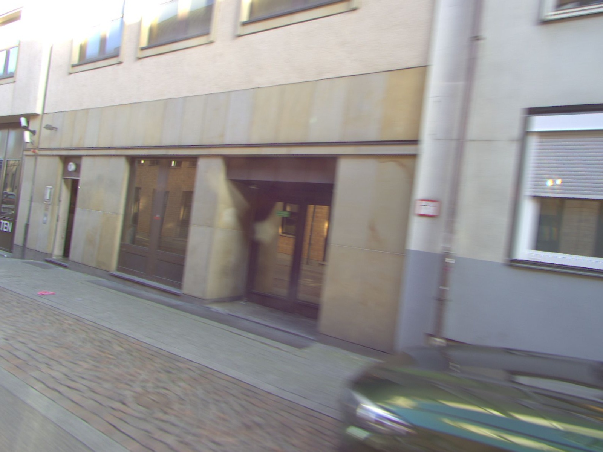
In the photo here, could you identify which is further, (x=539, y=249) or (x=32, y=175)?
(x=32, y=175)

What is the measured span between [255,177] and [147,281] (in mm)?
3341

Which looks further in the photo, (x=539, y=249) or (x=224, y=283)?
(x=224, y=283)

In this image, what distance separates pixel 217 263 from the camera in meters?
6.92

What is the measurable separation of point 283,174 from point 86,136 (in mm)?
6169

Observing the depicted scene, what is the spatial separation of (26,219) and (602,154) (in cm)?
1314

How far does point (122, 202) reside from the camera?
27.8ft

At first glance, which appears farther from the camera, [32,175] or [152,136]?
[32,175]

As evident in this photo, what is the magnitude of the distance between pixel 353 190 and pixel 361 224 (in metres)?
0.49

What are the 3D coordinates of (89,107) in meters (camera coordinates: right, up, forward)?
(-5.32, 2.87, 9.52)

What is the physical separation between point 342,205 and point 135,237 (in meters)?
5.62

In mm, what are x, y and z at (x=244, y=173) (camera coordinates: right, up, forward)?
(-1006, 901, 6659)

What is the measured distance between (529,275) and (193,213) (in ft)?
18.2

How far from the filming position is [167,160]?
7877mm

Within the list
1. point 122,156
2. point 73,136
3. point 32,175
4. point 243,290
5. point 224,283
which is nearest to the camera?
point 224,283

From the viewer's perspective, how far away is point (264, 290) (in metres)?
7.82

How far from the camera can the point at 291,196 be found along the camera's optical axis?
7315mm

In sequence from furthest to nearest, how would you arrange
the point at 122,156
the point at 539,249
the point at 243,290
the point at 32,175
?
the point at 32,175 > the point at 122,156 > the point at 243,290 > the point at 539,249

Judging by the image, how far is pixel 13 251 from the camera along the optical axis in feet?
39.4

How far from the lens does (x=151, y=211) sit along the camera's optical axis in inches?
334

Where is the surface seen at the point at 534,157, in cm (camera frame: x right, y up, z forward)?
(266, 75, 421)

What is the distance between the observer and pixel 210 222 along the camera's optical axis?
22.6 feet

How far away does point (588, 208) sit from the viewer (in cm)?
397
